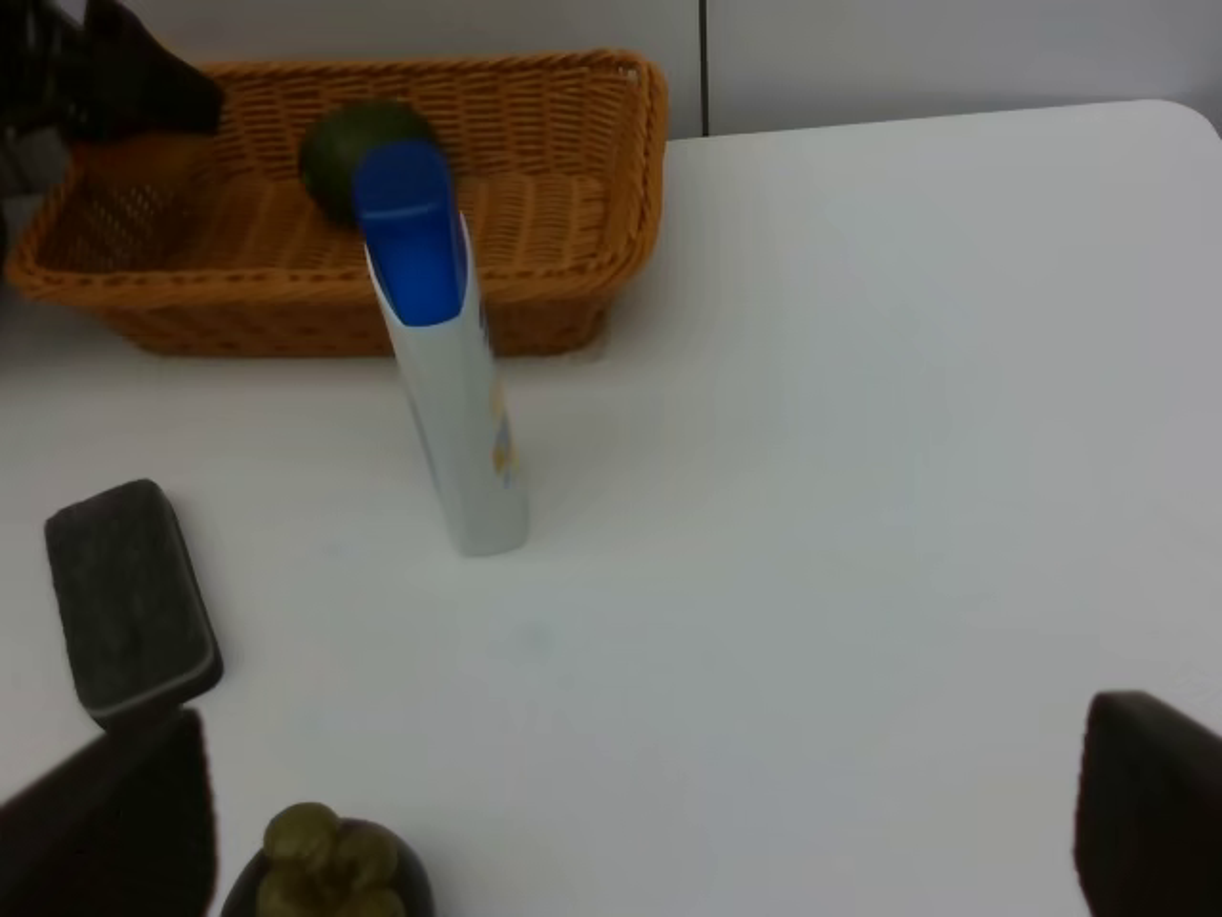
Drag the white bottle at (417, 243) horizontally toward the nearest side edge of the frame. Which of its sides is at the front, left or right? left
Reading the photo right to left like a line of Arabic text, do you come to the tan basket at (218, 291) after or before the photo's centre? after
